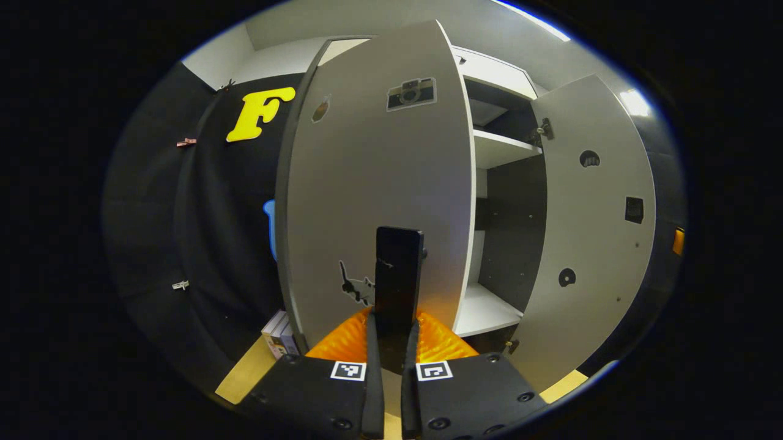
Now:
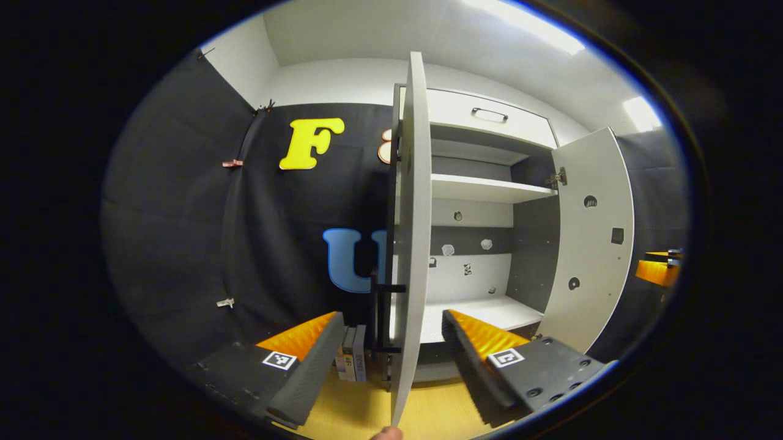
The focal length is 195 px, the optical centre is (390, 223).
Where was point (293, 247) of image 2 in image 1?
[237, 223]
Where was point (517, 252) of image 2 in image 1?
[491, 229]
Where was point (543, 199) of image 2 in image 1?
[523, 161]
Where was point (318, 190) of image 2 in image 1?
[260, 159]
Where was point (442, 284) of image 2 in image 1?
hidden
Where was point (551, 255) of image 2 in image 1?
[534, 233]
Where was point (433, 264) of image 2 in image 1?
hidden
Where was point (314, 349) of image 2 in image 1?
on the gripper
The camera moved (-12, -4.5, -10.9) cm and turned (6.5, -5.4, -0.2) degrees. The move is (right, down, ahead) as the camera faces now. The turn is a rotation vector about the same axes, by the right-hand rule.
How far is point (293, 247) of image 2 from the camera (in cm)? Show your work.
Same point in image 1: (237, 223)
Lens distortion: too large to triangulate
Depth ≈ 71.6 cm
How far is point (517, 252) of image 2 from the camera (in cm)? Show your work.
Same point in image 1: (491, 229)
Lens distortion: too large to triangulate
Depth ≈ 65.5 cm
